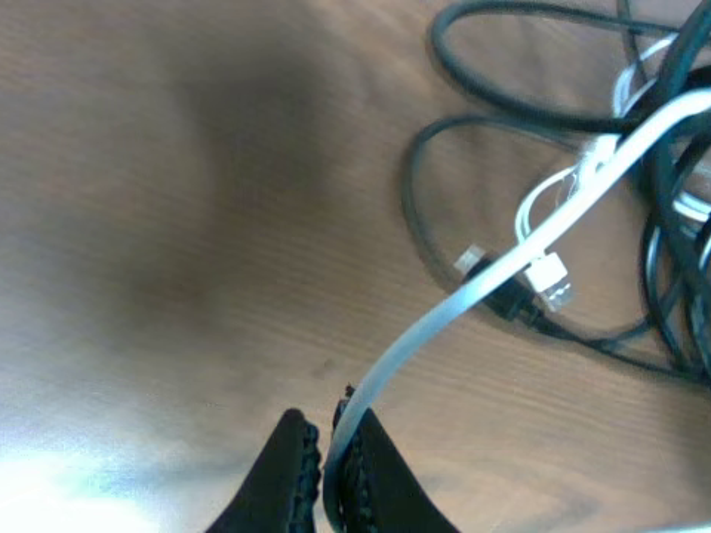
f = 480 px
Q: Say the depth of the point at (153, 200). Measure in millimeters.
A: 175 mm.
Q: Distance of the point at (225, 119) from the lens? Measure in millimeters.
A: 192 mm.
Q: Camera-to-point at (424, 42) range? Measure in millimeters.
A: 243 mm.
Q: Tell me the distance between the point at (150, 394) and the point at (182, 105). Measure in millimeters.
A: 110 mm.
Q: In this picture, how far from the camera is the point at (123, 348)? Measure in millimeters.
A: 166 mm.
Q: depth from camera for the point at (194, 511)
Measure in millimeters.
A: 172 mm.
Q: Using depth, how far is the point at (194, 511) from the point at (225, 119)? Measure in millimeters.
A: 151 mm.
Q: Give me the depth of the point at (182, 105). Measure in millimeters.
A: 184 mm.
